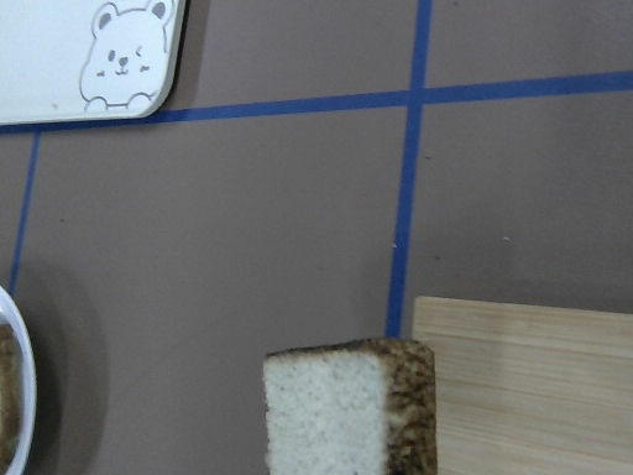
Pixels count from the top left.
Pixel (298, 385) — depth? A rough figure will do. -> About 20 cm
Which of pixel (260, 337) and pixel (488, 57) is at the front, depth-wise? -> Pixel (488, 57)
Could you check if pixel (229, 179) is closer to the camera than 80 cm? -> Yes
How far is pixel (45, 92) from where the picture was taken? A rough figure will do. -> About 60 cm
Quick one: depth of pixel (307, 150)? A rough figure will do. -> About 41 cm
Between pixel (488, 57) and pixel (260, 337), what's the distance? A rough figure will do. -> About 24 cm
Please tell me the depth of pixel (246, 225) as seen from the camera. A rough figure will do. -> About 43 cm
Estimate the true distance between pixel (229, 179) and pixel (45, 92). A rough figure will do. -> About 28 cm
